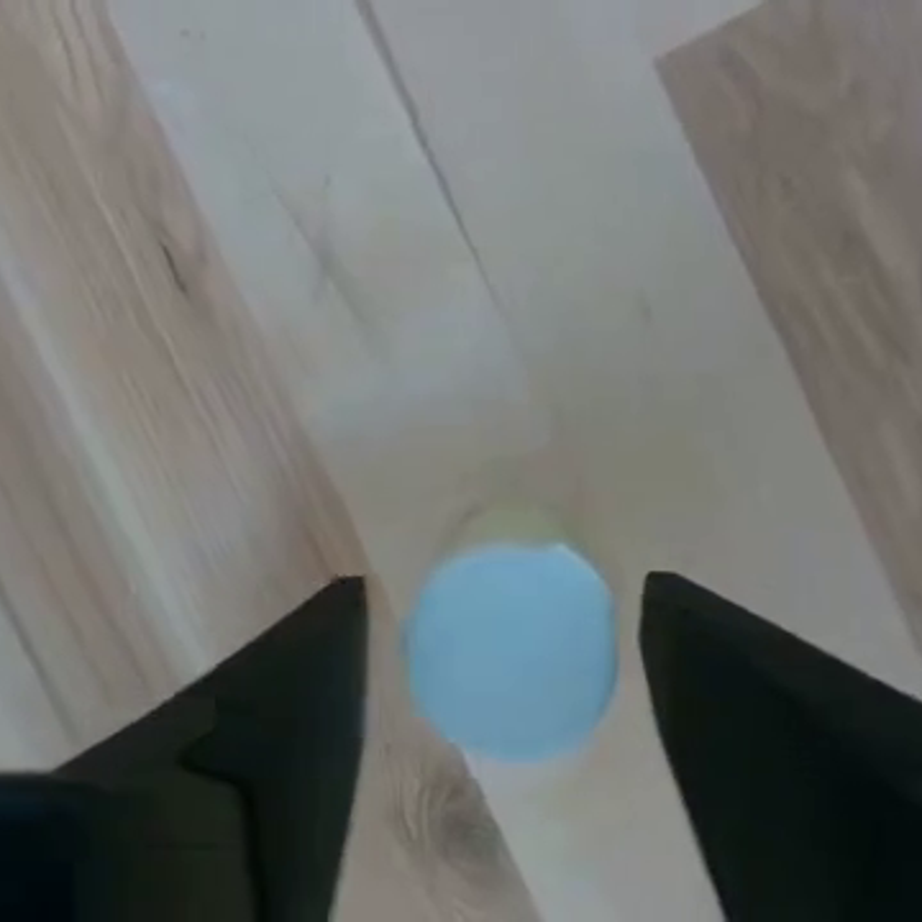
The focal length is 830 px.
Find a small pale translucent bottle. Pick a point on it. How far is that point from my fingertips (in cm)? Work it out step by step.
Where the fingertips would meet: at (504, 615), depth ≈ 11.0 cm
Small pale translucent bottle: at (508, 628), depth ≈ 10.0 cm
Forward = object depth − fingertip depth = 10.0 − 11.0 = -1.0 cm
Right of the fingertips ≈ 0.0 cm
Down from the fingertips ≈ 0.0 cm
Total distance = √(forward² + right² + down²) = √((-1.0)² + 0.0² + 0.0²) = 1.0 cm
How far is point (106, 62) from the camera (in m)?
0.162
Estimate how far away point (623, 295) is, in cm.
15.4
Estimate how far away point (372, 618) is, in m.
0.167
